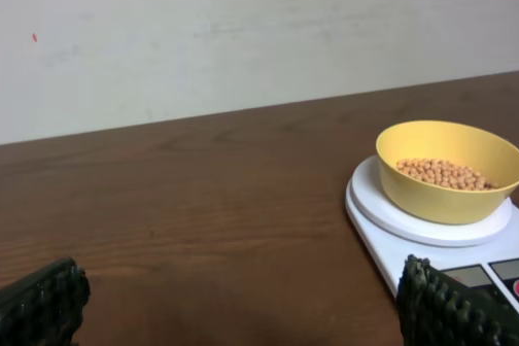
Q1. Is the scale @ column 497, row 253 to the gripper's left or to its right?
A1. Right.

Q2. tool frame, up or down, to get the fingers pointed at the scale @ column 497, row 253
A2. Down.

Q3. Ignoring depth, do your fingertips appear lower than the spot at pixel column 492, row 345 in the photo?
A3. No.

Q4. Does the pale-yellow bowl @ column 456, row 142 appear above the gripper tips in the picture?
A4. Yes.

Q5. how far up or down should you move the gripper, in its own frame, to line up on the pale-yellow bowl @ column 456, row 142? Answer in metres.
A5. Down 0.05 m.

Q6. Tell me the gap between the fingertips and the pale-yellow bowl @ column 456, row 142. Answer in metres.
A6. Approx. 0.31 m.

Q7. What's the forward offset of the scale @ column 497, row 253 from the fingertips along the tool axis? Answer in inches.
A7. Approx. 5 in.

